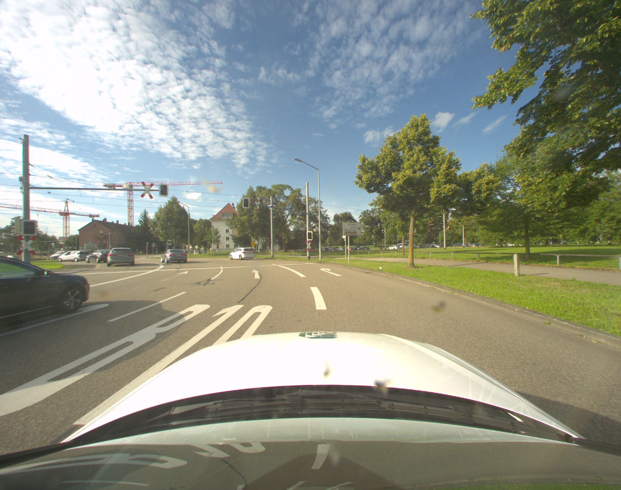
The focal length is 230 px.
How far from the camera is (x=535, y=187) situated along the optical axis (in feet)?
23.0

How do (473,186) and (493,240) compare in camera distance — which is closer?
(473,186)

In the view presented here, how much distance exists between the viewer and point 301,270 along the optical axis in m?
14.9

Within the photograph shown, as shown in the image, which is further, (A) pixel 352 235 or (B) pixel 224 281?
(A) pixel 352 235

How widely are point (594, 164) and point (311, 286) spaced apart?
8.46 metres

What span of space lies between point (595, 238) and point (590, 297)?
126 feet

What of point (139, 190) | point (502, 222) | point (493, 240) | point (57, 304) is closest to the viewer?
point (57, 304)

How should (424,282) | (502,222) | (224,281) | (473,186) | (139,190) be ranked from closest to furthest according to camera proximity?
(424,282)
(224,281)
(473,186)
(502,222)
(139,190)

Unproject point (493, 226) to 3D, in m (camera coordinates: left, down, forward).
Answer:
(-12.92, -1.24, 16.78)

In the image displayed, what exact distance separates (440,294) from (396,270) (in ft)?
19.4

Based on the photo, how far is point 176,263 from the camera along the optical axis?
22.9m

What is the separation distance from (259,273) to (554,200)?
12255mm

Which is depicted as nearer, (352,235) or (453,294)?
(453,294)

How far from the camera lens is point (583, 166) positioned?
5.96 m

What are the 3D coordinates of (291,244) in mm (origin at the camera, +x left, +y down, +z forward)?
(5927, 329, 58382)

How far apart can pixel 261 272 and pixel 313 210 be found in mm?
44671

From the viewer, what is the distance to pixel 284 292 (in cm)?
760

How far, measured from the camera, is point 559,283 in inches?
313

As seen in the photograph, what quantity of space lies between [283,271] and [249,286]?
17.8 feet

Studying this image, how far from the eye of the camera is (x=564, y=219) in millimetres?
14324

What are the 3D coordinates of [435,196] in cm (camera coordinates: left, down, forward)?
(-614, -235, 1182)

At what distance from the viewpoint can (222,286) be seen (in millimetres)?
8683

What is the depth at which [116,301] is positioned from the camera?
6503 millimetres
